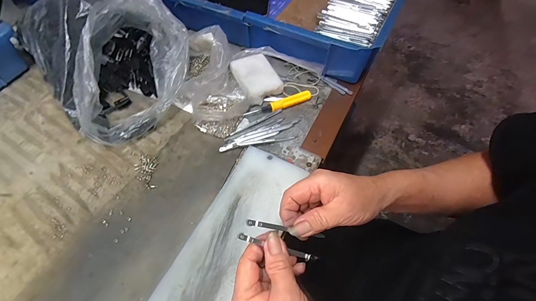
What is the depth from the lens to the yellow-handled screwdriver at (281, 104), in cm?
41.6
